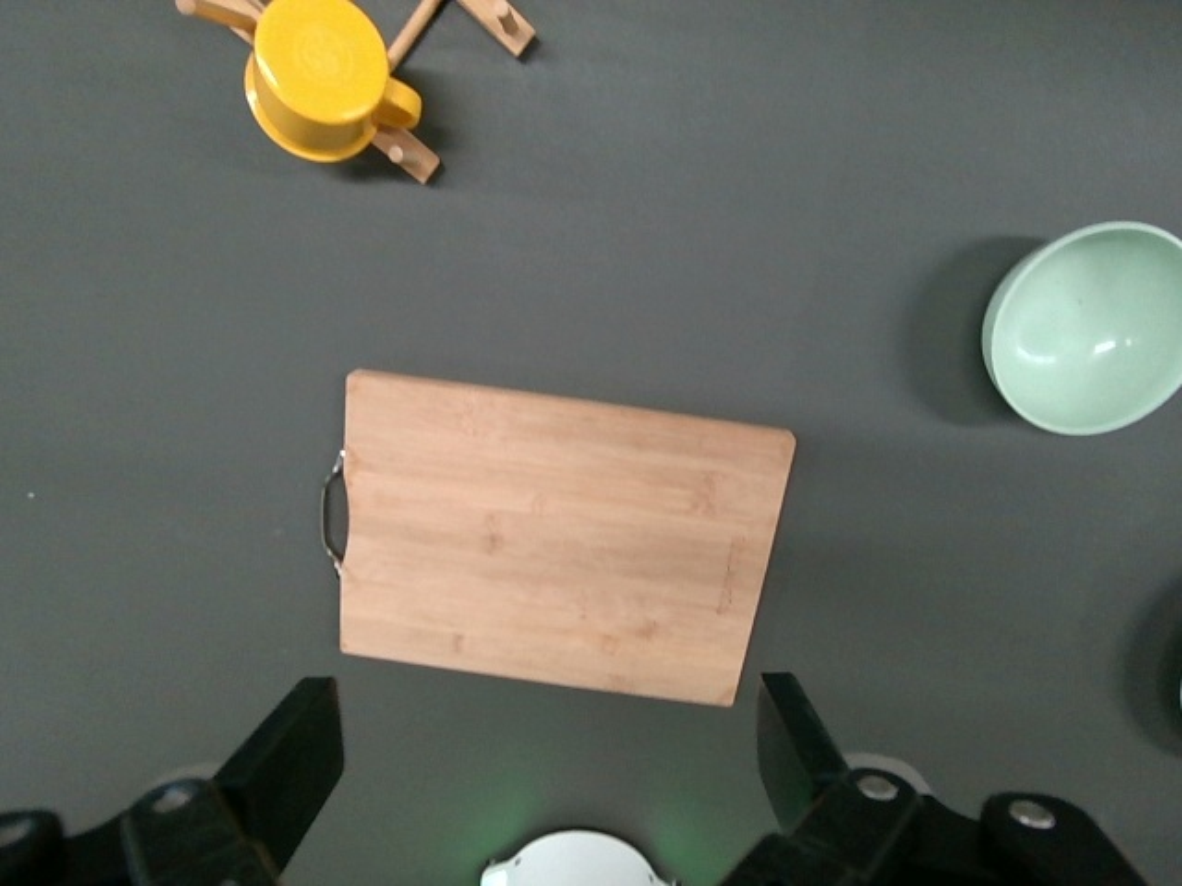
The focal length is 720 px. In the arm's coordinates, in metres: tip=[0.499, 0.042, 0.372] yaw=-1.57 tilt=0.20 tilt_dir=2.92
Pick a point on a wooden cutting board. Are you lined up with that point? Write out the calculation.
Wooden cutting board: at (556, 536)
Going straight down, the gripper lands at: (604, 390)
Error right in the image ≈ -0.038 m
Error up in the image ≈ -0.111 m
Image right, in the arm's axes = (cos(yaw), sin(yaw)) = (cos(-1.57), sin(-1.57)) = (0.001, -1.000)
Image up, in the arm's axes = (-sin(yaw), cos(yaw)) = (1.000, 0.001)
Move = error right × image right + error up × image up = -0.038 × (0.001, -1.000) + (-0.111) × (1.000, 0.001) = (-0.111, 0.038) m
New position = tip + move = (0.499, 0.042) + (-0.111, 0.038) = (0.388, 0.080) m
Distance to move = √((-0.111)² + 0.038²) = 0.117 m
Lined up (within 0.02 m)? 0.117 ≥ 0.02, so no
